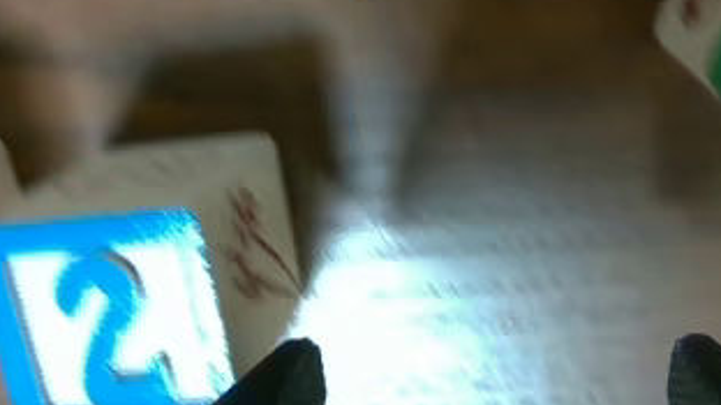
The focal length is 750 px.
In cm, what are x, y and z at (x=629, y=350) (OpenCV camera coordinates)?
(4.4, 2.4, 12.1)

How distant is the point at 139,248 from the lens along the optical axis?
0.312ft

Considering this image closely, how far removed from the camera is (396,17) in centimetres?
10.9

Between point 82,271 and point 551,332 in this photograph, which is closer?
point 82,271

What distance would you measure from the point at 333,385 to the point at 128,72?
6.1cm

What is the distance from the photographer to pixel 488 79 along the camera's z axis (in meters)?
0.109

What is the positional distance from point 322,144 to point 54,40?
4.4cm

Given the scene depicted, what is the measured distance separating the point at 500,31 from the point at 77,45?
6.4 centimetres

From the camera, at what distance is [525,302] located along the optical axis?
12.1cm

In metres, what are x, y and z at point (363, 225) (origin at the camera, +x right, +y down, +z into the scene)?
(0.001, 0.003, 0.122)

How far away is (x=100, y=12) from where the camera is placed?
0.388 feet

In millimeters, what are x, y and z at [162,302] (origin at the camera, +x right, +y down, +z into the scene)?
(-23, 12, 97)

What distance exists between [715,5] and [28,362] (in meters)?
0.094

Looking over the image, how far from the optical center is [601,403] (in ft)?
0.411

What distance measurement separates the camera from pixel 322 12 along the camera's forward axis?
0.111 metres

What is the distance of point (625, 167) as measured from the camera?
11.0cm

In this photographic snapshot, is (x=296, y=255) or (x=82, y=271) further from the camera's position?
(x=296, y=255)

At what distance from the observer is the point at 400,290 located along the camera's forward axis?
0.125 metres

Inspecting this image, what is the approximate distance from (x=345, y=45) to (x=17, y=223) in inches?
1.89

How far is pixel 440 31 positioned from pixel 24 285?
0.063 m

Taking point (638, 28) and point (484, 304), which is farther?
point (484, 304)
